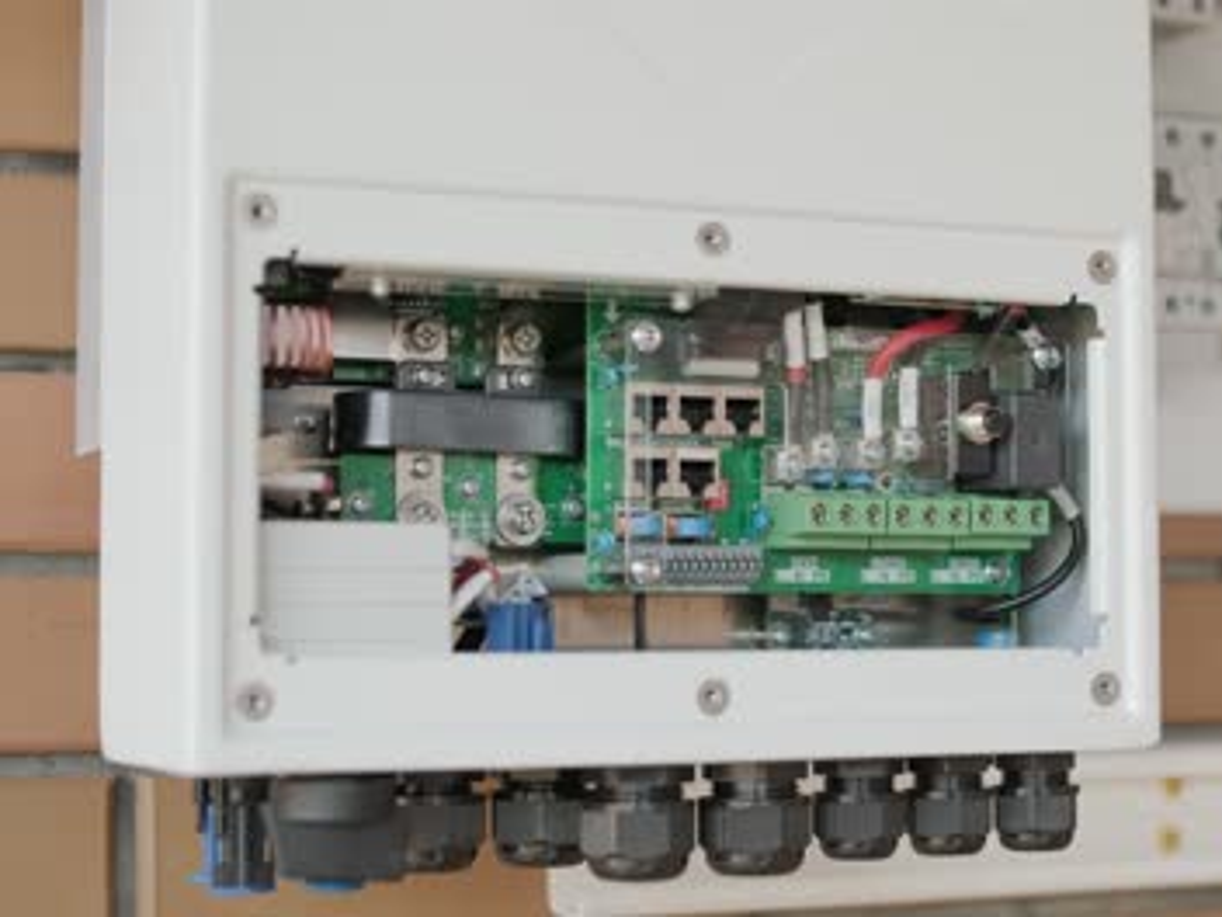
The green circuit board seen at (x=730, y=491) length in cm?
17
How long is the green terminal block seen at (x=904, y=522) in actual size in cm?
10
